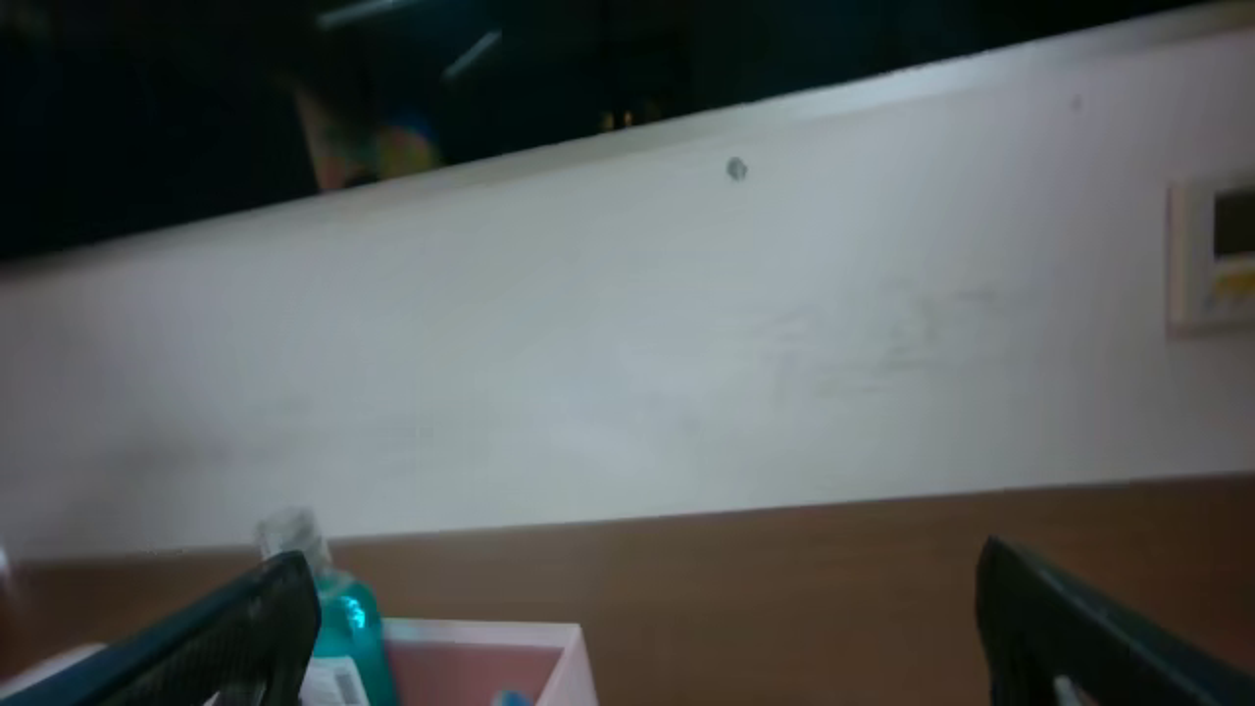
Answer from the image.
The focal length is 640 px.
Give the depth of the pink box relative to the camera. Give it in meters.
0.382 metres
